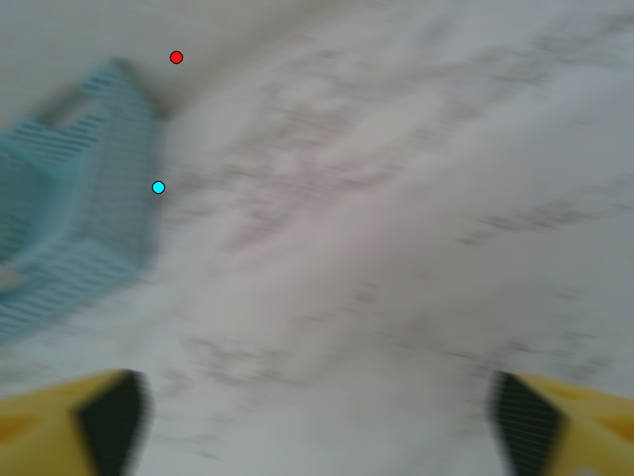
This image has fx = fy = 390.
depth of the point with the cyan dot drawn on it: 426 mm.
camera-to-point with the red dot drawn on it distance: 485 mm.
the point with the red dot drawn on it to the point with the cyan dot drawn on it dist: 182 mm.
